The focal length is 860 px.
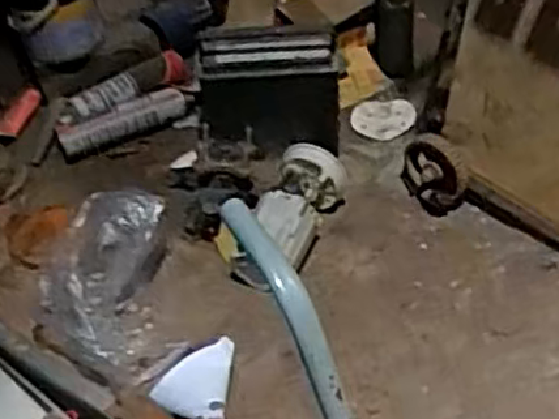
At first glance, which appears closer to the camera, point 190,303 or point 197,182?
point 190,303

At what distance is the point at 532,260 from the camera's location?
129.6cm

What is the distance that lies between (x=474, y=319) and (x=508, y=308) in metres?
0.05

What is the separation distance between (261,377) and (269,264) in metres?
0.64

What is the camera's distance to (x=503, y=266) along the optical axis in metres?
1.30

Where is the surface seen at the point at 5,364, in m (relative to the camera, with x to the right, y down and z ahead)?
(-0.357, 0.203, 1.126)

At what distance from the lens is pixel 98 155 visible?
1.57 m

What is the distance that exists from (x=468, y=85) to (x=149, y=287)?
1.842 feet

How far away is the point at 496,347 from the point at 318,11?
0.75m

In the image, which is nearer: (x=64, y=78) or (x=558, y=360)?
(x=558, y=360)

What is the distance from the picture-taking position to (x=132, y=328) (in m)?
1.26

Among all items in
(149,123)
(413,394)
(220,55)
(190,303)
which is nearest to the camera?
(413,394)

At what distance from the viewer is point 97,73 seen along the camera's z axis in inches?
67.04

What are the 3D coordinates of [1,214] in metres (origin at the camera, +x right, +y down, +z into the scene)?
(-0.466, 0.009, 1.453)

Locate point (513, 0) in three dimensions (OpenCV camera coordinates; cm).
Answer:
(31.3, -27.9, 115.1)

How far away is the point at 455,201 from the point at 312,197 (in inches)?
8.97

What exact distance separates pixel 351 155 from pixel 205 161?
26.8 centimetres

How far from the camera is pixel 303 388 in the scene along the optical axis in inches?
45.01

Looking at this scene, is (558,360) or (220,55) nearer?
(558,360)

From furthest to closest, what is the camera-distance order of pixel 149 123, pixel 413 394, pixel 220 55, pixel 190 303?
pixel 149 123
pixel 220 55
pixel 190 303
pixel 413 394

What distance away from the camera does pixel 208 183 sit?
1.47 metres

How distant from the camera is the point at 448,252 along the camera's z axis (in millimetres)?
1334

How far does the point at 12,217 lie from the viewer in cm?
145.6
